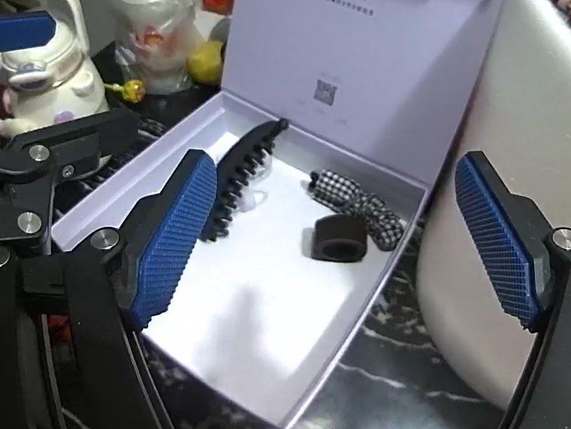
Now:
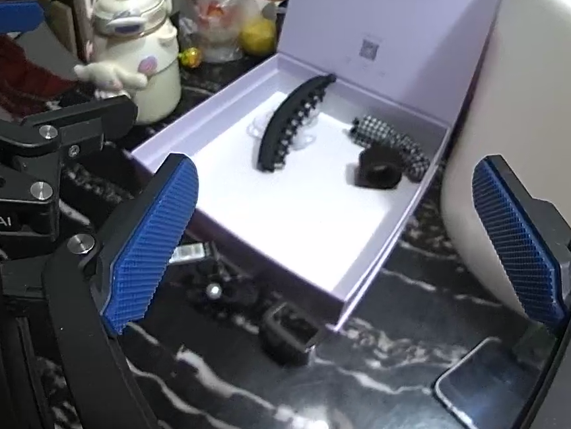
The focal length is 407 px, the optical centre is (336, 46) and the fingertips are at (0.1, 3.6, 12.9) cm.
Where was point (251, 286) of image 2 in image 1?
[180, 393]
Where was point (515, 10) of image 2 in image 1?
[509, 47]
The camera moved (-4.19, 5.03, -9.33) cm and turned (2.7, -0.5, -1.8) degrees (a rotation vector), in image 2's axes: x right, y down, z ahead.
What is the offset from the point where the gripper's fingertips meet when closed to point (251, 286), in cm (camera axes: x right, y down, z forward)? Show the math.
Same point in image 1: (180, 393)
Lens distortion: too large to triangulate
Depth by eye ≈ 25.2 cm
Right of the camera ≈ -6.1 cm
Down from the camera ≈ 17.3 cm
From the fingertips = (right, down, depth) - fingertips = (-6.1, 17.3, 25.2) - (0.1, 3.6, 12.9) = (-6.2, 13.7, 12.3) cm
Between the fingers? no
